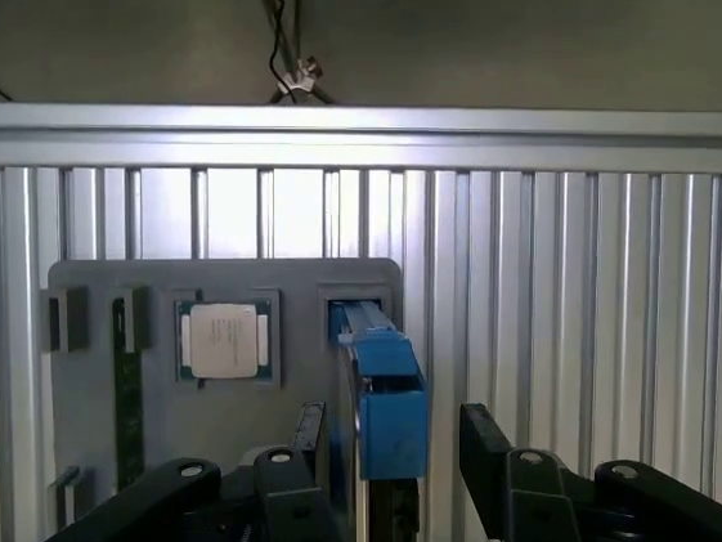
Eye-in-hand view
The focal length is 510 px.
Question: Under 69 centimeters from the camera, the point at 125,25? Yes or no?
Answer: No

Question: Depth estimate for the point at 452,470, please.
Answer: 31 centimeters

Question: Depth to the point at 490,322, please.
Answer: 31 centimeters

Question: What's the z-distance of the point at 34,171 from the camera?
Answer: 29 centimeters

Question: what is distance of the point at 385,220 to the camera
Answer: 31 centimeters

